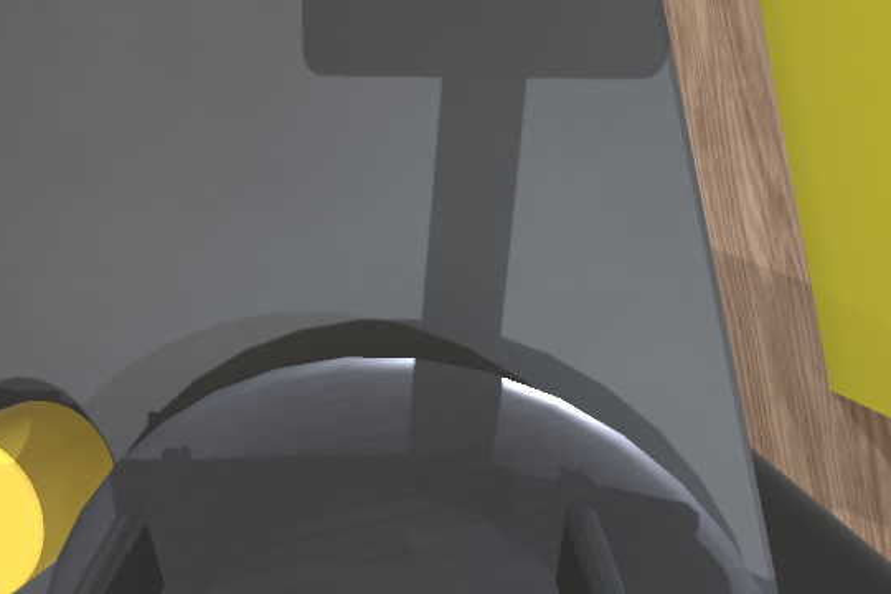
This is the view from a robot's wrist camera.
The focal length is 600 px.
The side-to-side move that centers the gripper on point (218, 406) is 30 millimeters left.
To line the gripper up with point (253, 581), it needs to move 28 millimeters left.
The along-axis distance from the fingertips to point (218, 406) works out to 21 millimeters.
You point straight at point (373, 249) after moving 2 millimeters right and 41 millimeters up.
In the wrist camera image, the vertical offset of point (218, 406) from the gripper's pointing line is 17 millimeters up.
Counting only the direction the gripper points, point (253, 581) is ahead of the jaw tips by 19 millimeters.
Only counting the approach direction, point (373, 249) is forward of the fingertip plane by 46 millimeters.
